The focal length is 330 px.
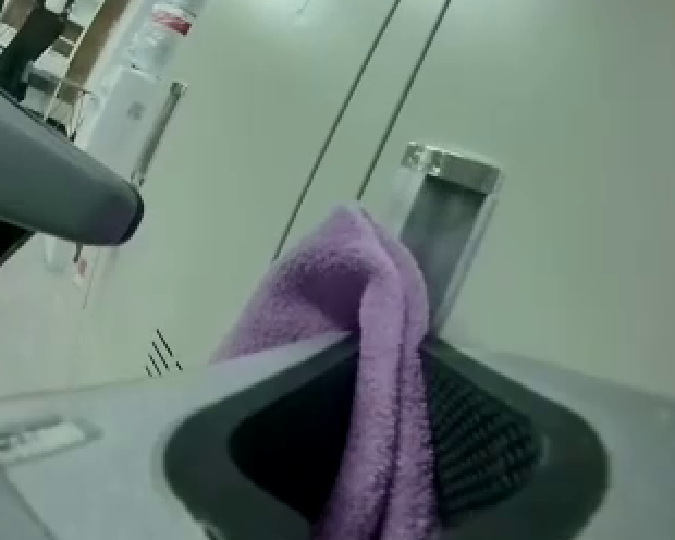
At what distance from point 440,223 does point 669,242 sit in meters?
0.079

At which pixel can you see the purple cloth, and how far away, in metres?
(351,312), 0.122 metres

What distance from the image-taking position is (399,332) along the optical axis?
10.7 cm

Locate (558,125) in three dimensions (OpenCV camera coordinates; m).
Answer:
(0.078, -0.048, 0.092)

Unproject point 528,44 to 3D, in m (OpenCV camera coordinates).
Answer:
(0.076, -0.087, 0.096)

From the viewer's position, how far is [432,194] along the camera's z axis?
0.397ft

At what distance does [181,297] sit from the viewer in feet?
0.721

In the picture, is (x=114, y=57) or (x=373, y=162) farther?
(x=114, y=57)

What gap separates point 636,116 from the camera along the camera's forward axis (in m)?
0.075

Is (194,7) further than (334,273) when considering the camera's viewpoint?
Yes

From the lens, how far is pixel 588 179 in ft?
0.284

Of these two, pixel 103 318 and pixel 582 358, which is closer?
pixel 582 358

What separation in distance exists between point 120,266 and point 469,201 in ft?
1.010

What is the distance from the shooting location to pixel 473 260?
0.111m

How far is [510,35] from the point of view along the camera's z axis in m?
0.100

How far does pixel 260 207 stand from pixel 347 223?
7.4cm

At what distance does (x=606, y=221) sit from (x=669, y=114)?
1.78 inches

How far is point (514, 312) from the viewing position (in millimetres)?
102
